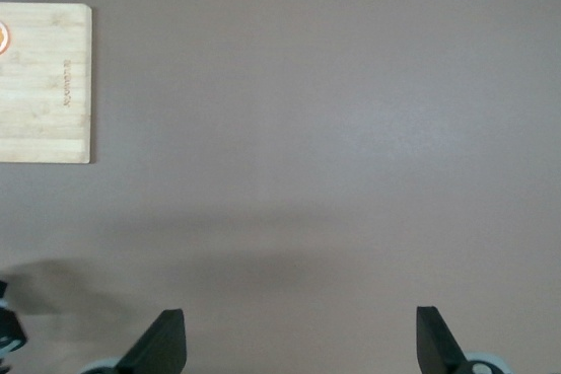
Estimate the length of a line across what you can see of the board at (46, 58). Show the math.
Physical size ~ 23.9 cm
Edges: (46, 3), (46, 162)
Apparent size = 162 - 3 = 159 px
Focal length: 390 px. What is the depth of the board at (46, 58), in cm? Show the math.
Distance = focal length * physical size / apparent size = 390 * 23.9 / 159 = 58.6 cm
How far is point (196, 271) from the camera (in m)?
0.601
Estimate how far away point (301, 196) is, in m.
0.596
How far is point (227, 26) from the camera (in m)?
0.595
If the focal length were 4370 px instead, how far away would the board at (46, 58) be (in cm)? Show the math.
Distance = focal length * physical size / apparent size = 4370 * 23.9 / 159 = 656.9 cm
